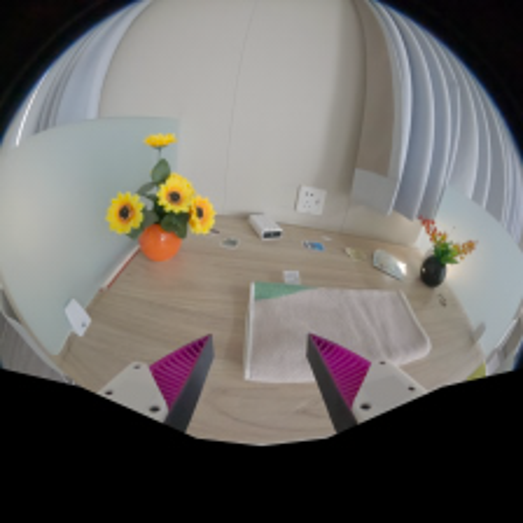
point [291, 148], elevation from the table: 253 mm
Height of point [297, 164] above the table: 205 mm
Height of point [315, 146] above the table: 276 mm
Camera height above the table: 274 mm
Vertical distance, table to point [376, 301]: 23 mm
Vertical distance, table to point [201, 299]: 0 mm
